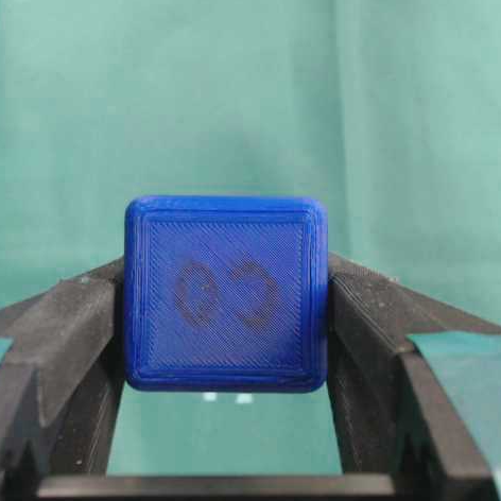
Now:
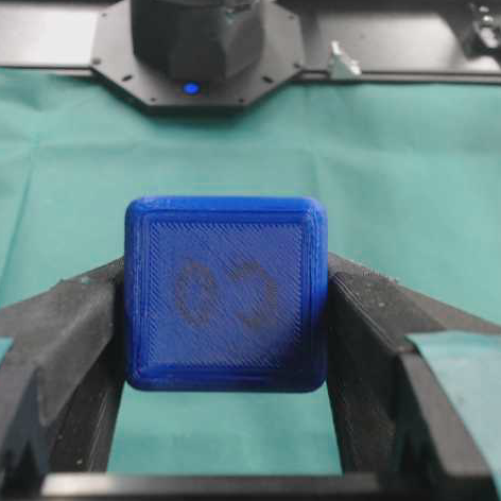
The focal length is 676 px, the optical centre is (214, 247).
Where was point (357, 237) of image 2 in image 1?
[371, 35]
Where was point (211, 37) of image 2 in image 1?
out of view
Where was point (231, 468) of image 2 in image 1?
hidden
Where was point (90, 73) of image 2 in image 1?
out of view
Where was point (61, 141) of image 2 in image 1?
out of view
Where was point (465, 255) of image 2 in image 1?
[489, 55]
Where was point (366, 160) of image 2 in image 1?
out of view
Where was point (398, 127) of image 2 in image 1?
out of view
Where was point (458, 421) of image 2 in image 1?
on the gripper
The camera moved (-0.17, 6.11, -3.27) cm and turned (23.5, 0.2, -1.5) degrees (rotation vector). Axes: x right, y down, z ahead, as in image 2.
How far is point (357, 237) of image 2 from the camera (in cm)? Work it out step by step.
Match in image 1: (371, 35)
Lens distortion: small
Without the rotation = (371, 35) rotated by (-23.5, -0.2, 1.5) degrees = (364, 323)
Shift in y = 323 - 237 = 86 px
Pixels from centre = 323 - 247 = 76 px
Depth = (focal length * move down - pixels from centre * move ahead) / shift = (676 * 6.11 - 76 * (-3.27)) / 86 = (4130.36 - (-248.52)) / 86 = 4378.88 / 86 = 50.9 cm
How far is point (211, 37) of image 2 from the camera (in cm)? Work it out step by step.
Match in image 1: out of view, so can't triangulate
Depth: about 55.8 cm
